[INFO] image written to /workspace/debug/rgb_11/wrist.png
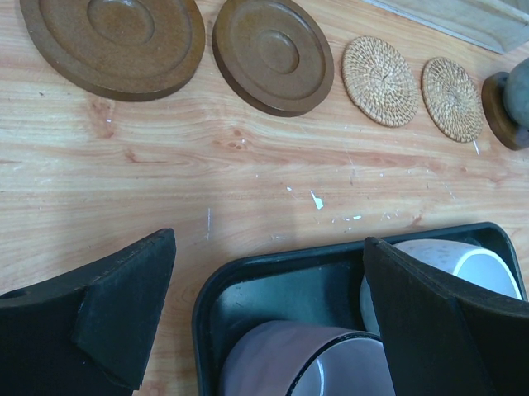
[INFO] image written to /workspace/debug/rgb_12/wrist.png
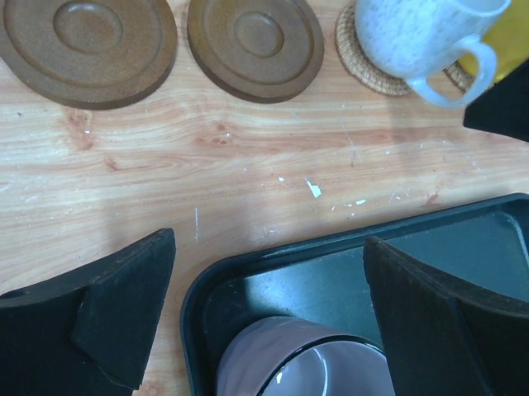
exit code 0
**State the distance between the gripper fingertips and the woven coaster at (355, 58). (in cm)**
21

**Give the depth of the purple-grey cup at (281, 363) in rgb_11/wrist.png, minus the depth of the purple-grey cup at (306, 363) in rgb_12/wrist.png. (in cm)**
-7

